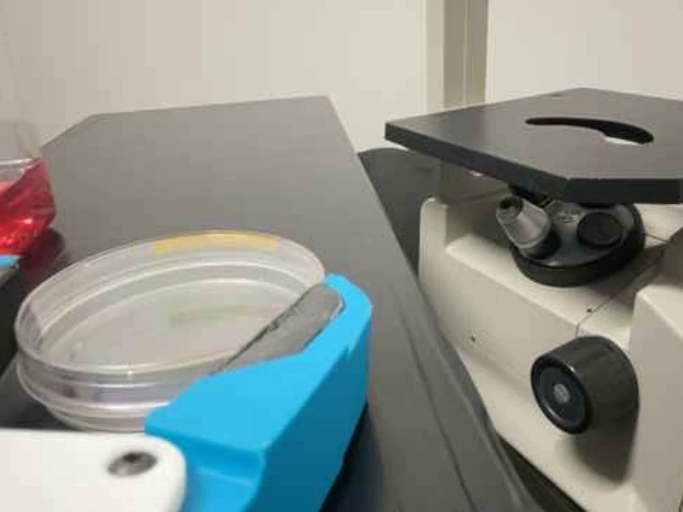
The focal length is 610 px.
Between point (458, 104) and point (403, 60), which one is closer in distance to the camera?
point (458, 104)

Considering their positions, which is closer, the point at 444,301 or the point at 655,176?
the point at 655,176

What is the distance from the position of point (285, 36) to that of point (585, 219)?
731 millimetres

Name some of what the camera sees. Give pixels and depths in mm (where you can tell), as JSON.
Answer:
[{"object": "microscope", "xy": [644, 366], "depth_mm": 281}, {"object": "petri dish", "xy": [92, 404]}]

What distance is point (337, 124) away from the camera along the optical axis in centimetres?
49.7

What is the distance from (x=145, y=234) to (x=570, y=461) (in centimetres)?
24.4

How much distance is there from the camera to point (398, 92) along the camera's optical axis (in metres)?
1.002

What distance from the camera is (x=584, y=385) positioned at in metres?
0.281

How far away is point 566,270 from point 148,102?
815 millimetres

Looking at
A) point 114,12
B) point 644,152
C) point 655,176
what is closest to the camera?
point 655,176

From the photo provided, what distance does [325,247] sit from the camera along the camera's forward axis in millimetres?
268

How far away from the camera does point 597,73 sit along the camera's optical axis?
0.884 m

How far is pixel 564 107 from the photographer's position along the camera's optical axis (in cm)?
38.5

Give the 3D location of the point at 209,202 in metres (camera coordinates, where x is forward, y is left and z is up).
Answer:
(0.339, 0.072, 0.030)

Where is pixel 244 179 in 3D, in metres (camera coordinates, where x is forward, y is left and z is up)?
(0.376, 0.059, 0.047)

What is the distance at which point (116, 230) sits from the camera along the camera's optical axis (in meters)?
0.311

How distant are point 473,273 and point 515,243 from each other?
5.0 centimetres

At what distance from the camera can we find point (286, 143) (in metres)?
0.450
